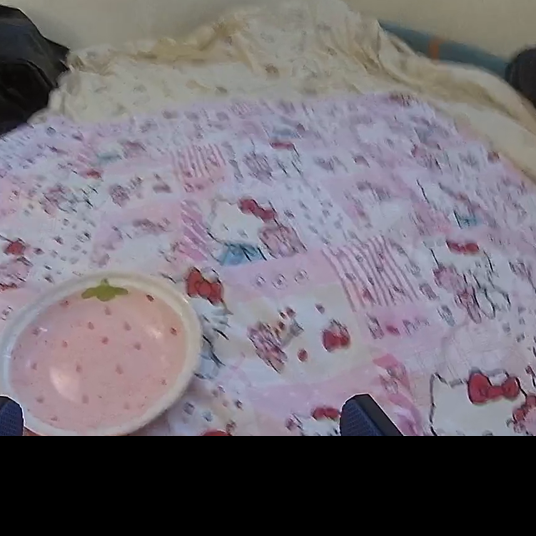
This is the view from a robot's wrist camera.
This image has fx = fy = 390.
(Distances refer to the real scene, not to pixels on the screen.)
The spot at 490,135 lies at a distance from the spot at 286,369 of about 70.3 cm.
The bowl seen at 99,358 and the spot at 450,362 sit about 32.7 cm from each other.
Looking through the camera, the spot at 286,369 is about 31.5 cm away.
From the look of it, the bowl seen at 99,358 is 31.8 cm from the camera.
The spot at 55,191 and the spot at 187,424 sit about 44.7 cm from each other.
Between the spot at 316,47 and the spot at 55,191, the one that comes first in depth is the spot at 55,191.
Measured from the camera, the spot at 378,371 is 30.1 cm away.
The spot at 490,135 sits 72.6 cm from the camera.
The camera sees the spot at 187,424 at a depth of 26.3 cm.
